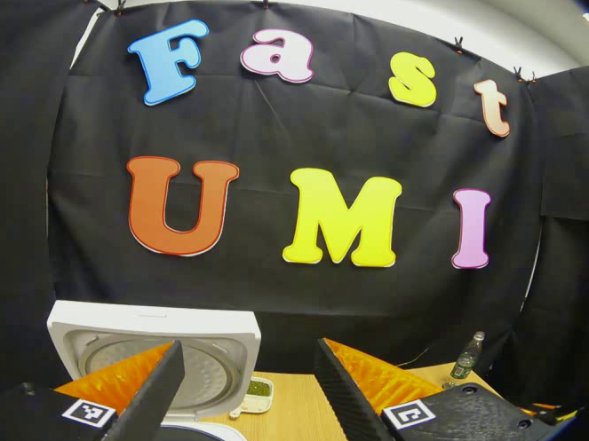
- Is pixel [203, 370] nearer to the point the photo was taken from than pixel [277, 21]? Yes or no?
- Yes
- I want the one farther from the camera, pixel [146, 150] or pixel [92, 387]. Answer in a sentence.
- In terms of distance to the camera, between pixel [146, 150] and pixel [92, 387] the larger belongs to pixel [146, 150].
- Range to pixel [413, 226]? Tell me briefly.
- Looking through the camera, pixel [413, 226] is about 779 millimeters away.
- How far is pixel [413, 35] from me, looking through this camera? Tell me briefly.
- Pixel [413, 35] sits 738 millimeters from the camera.
